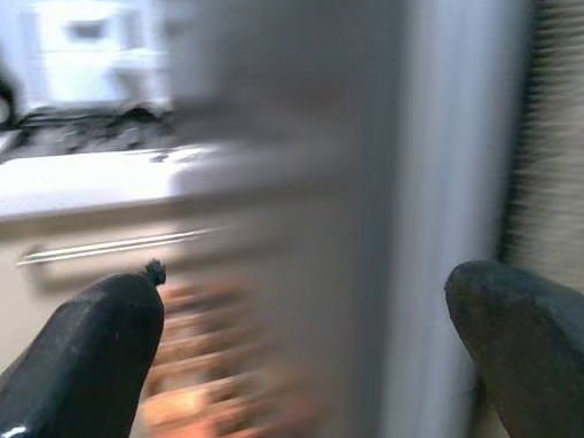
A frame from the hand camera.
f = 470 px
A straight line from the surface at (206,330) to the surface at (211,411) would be 10.6 centimetres long.
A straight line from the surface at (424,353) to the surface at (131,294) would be 13.6 centimetres long.
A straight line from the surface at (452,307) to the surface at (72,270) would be 54.2 centimetres long.
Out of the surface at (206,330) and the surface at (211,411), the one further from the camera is the surface at (206,330).
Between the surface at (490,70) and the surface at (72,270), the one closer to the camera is the surface at (490,70).
